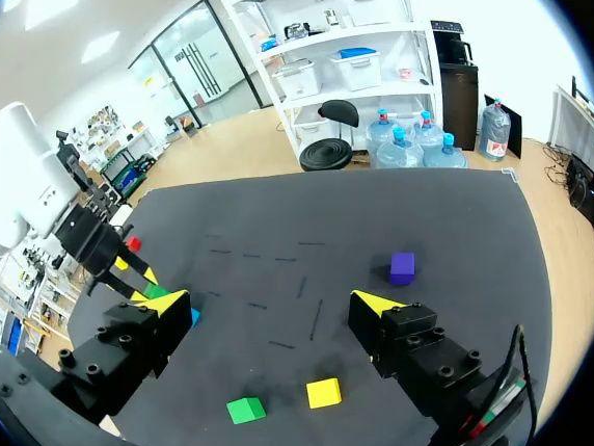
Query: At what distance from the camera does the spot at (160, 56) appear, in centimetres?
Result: 247.8 cm
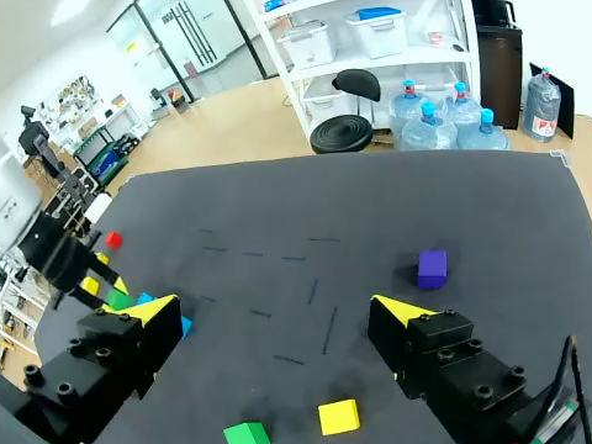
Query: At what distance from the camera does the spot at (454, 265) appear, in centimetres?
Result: 25.6 cm
